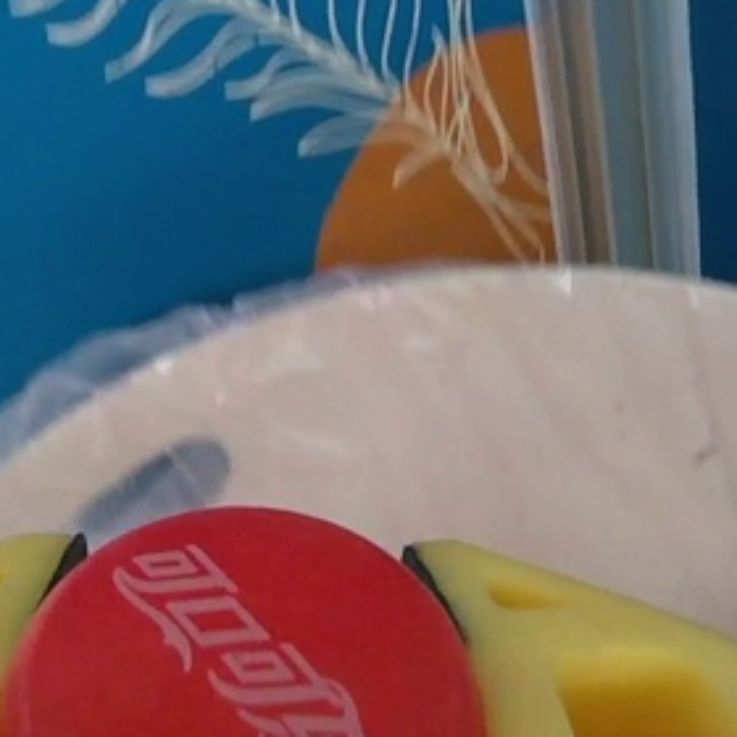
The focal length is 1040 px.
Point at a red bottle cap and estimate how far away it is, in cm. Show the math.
Pixel: (232, 685)
Edges: (6, 681), (472, 681)
Span in the image = 472 − 6 = 466 px
Actual span ≈ 3.0 cm
Depth = focal length × actual span / span in the image = 1040 × 3.0 / 466 = 6.7 cm
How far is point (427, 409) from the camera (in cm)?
28.7
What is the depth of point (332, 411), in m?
0.291
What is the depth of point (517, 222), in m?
0.411
